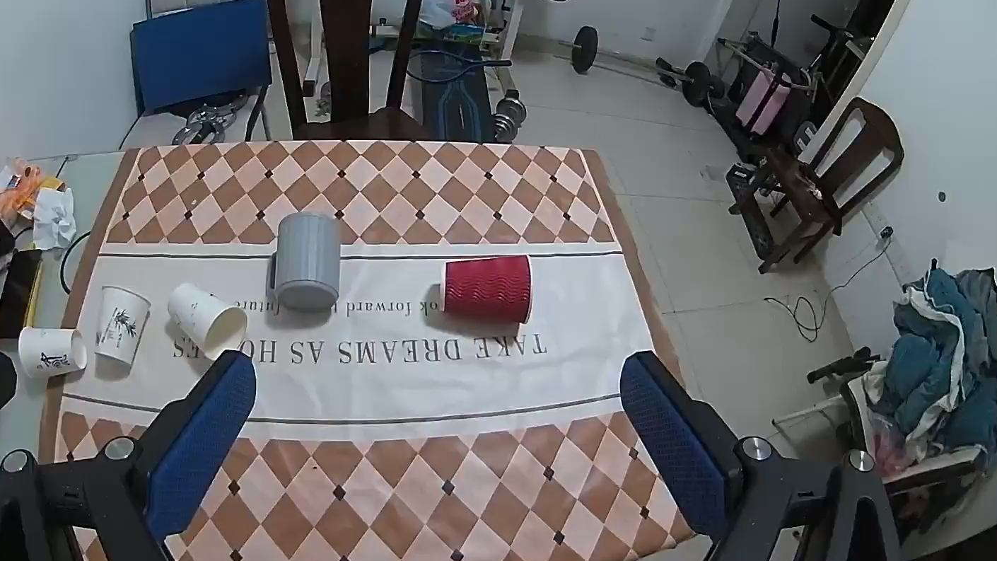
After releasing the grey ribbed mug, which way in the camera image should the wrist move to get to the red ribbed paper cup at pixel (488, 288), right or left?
Right.
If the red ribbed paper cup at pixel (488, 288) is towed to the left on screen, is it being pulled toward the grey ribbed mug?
Yes.
